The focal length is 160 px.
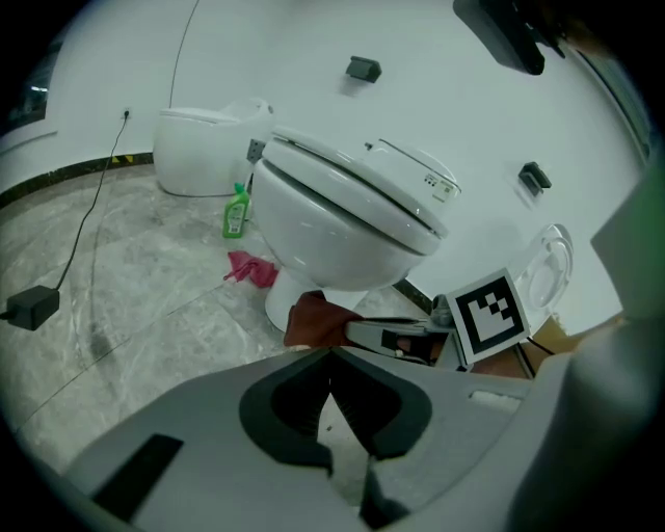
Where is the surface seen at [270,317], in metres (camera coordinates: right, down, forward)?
(-0.183, 0.152, 0.435)

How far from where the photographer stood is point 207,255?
0.481 meters

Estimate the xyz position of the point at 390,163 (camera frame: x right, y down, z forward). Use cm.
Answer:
(21.8, -39.0, 51.5)

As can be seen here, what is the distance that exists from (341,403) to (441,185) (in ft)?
2.158

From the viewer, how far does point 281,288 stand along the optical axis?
1.281 feet

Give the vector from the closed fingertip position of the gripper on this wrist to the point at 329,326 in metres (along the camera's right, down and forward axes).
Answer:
(-0.012, 0.028, 0.092)

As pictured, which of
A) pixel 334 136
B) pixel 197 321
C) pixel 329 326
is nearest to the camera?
pixel 329 326

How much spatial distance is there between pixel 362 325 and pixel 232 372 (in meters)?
0.145

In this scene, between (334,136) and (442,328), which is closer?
(442,328)

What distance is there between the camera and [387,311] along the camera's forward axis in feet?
2.546

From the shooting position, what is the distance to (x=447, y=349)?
106 mm

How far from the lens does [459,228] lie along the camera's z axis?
73.8 centimetres

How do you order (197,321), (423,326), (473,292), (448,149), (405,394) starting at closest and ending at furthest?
(405,394) → (473,292) → (423,326) → (197,321) → (448,149)

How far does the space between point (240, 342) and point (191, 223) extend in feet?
1.880

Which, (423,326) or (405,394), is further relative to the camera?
(423,326)

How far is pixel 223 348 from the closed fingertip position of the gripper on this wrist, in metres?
0.375

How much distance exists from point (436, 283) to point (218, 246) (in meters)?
1.182

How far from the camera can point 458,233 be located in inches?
29.49

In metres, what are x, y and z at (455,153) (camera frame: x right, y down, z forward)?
(0.658, -0.607, 0.603)

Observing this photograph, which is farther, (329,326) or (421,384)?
(329,326)

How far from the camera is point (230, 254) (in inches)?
21.16

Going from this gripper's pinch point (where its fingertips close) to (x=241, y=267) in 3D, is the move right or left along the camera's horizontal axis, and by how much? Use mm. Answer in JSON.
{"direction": "left", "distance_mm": 328}

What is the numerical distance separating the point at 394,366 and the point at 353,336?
0.115 meters

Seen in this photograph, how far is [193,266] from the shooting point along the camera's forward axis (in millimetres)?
422

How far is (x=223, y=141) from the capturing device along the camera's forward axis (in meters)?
0.568

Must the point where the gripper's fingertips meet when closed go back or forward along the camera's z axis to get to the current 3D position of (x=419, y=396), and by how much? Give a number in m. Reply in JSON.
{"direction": "back", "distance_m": 0.063}

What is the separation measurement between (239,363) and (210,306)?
0.594 ft
